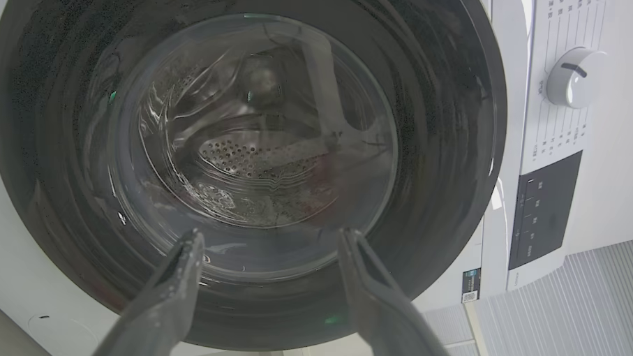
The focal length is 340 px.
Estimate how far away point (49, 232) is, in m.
0.374
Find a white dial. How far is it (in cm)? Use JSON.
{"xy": [576, 76], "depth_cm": 33.0}
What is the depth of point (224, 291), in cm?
44.8
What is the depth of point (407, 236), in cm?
38.6
